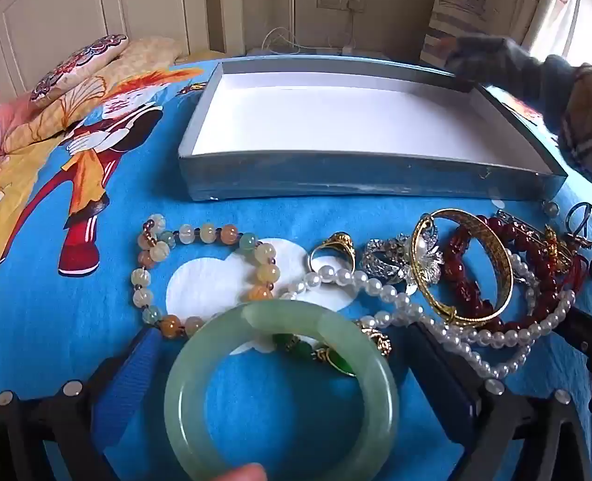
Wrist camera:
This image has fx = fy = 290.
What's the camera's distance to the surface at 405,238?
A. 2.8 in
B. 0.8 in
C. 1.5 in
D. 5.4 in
D
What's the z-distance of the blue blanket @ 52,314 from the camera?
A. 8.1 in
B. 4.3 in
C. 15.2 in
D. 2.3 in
B
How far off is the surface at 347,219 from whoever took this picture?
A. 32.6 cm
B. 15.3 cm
B
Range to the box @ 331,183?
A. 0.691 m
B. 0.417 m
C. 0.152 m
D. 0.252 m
C
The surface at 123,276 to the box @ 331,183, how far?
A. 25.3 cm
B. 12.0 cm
B
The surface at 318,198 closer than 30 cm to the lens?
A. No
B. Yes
B
